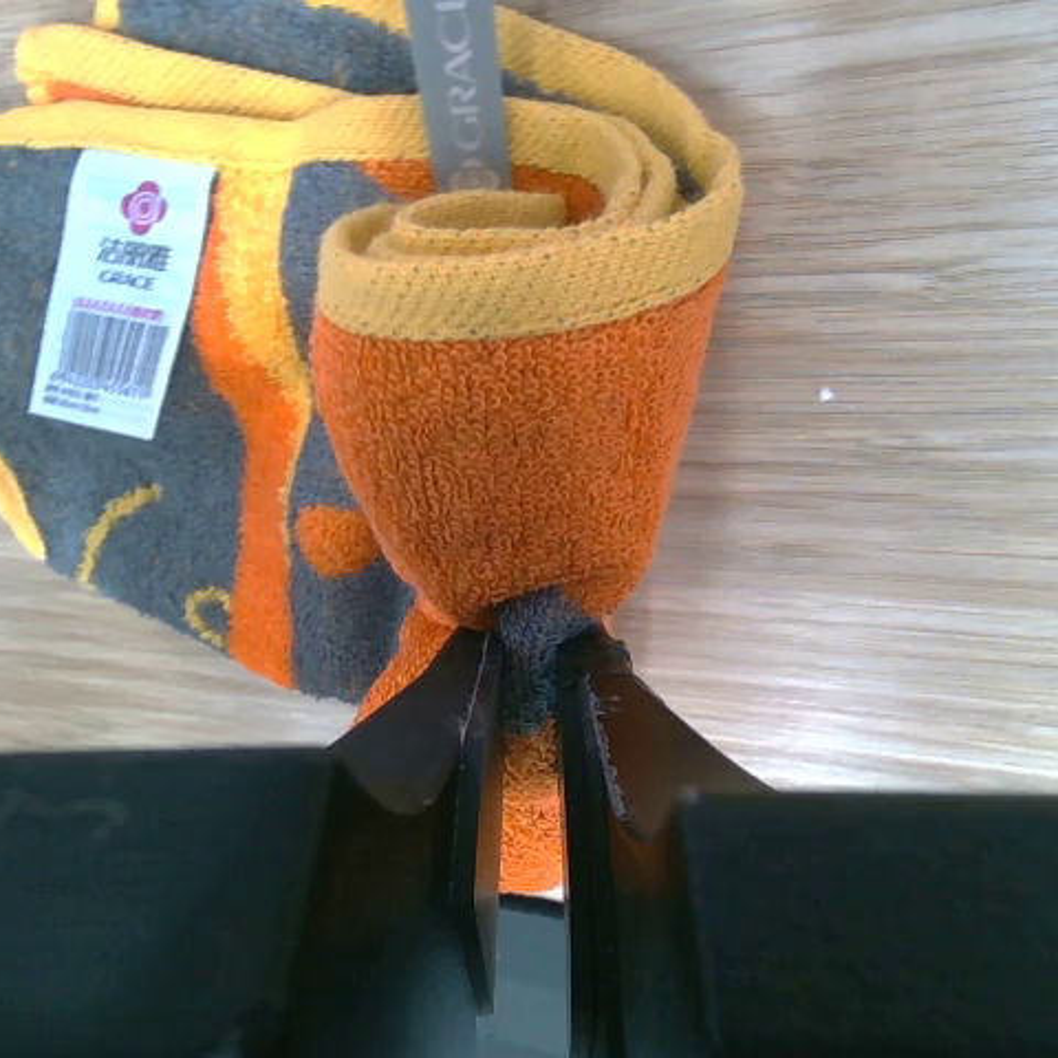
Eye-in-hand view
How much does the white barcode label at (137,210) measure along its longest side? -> It comes to about 2.1 inches.
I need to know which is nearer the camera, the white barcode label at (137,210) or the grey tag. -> That would be the grey tag.
